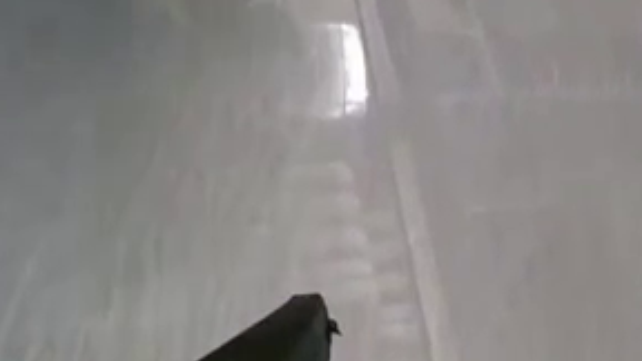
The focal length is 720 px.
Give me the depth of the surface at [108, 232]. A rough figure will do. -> 274 millimeters
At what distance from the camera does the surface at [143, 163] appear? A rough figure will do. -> 297 millimeters
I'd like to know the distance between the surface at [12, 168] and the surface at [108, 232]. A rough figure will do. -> 52 millimeters
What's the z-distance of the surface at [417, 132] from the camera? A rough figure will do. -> 311 millimeters
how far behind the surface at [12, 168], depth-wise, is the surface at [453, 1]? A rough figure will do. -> 81 millimeters
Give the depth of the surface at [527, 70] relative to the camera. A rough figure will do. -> 340 millimeters
